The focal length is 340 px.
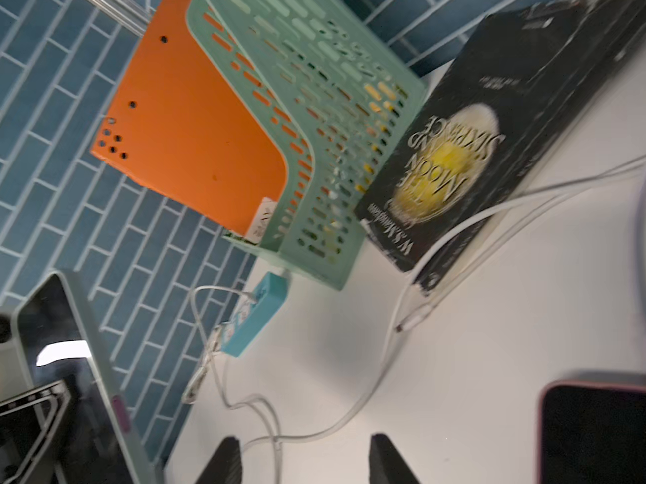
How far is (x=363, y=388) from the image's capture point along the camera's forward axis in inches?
11.62

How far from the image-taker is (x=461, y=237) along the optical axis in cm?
25.6

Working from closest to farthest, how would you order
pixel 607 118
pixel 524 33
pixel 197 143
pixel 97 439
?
pixel 97 439 → pixel 607 118 → pixel 524 33 → pixel 197 143

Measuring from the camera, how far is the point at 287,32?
35.1cm

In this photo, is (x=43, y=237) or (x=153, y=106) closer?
(x=153, y=106)

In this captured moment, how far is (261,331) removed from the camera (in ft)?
1.690

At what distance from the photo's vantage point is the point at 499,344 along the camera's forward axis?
0.222 metres

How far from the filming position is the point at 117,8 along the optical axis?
61.9cm

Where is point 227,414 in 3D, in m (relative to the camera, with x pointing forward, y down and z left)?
(0.485, 0.241, 0.144)

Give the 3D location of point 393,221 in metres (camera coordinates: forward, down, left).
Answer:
(0.321, -0.017, -0.065)

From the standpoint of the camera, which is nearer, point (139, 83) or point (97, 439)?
point (97, 439)

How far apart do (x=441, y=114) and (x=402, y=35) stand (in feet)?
0.553

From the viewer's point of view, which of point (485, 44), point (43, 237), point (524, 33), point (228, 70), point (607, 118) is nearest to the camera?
point (607, 118)

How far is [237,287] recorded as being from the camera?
0.746 metres

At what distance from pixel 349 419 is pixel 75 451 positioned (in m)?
0.203

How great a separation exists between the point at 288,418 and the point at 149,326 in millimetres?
439

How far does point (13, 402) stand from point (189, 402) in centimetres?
52.5

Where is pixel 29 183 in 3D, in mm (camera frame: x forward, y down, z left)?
(559, -97, 520)

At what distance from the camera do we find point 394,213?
0.327 metres

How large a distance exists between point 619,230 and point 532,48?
0.151 metres

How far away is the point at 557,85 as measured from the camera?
0.789 feet

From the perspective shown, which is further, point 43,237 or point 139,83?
point 43,237

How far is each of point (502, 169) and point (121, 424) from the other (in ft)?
0.920
